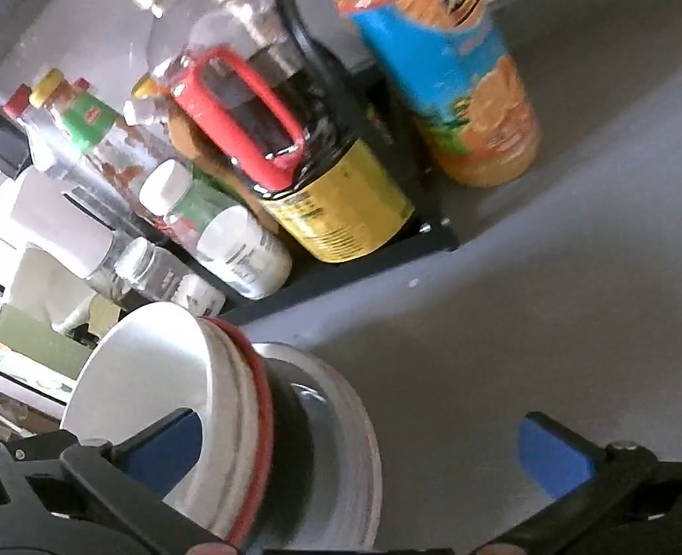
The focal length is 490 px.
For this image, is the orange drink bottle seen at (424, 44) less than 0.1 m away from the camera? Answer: no
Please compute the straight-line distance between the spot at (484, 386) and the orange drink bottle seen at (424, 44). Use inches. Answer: ~7.8 in
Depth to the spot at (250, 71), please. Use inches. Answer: Depth: 10.3 in.
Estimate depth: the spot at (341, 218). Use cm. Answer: It's 31.7 cm away.
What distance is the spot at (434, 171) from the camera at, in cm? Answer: Somewhere near 38.6 cm.
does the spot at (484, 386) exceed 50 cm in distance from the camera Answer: no
